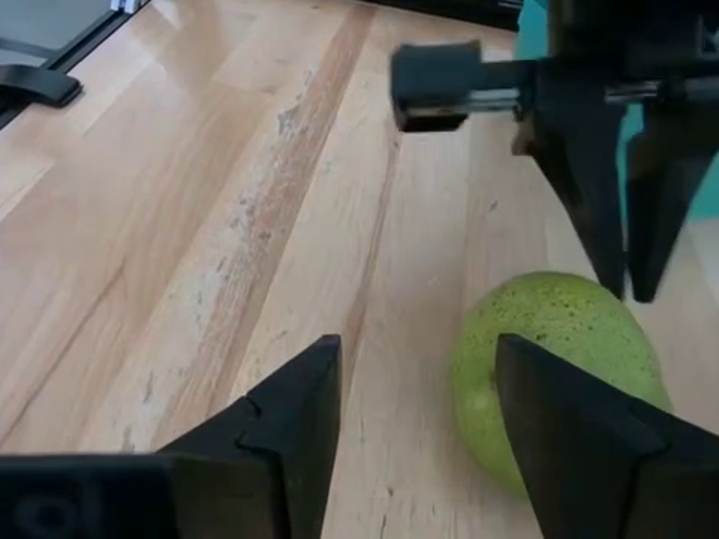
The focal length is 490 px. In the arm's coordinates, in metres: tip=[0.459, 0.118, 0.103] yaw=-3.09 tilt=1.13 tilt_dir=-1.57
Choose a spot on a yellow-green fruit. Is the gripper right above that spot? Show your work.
Yellow-green fruit: pixel (553, 307)
Where the gripper would land: (374, 503)
Offset right in the picture ~ 0.055 m
Offset up in the picture ~ 0.044 m
Picture right, in the arm's axes = (cos(yaw), sin(yaw)) = (cos(-3.09), sin(-3.09)) = (-0.999, -0.052)
Picture up, in the arm's axes = (-sin(yaw), cos(yaw)) = (0.052, -0.999)
Move = offset right * picture right + offset up * picture up = 0.055 * (-0.999, -0.052) + 0.044 * (0.052, -0.999) = (-0.053, -0.047) m
New position = tip + move = (0.459, 0.118) + (-0.053, -0.047) = (0.406, 0.071) m
Length of the move = sqrt((-0.053)**2 + (-0.047)**2) = 0.071 m
Lined up (within 0.02 m)? 0.071 >= 0.02, so no
